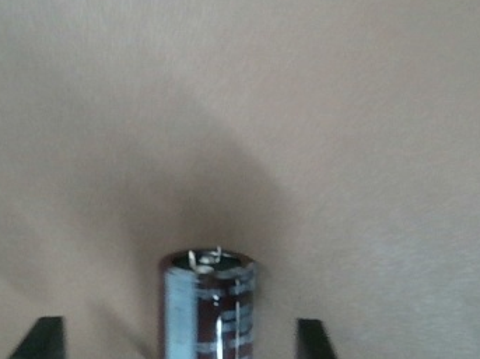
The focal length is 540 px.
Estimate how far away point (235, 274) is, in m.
0.163
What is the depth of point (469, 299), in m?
0.184
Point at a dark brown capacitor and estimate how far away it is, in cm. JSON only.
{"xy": [206, 292], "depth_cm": 15.8}
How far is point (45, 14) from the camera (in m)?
0.175
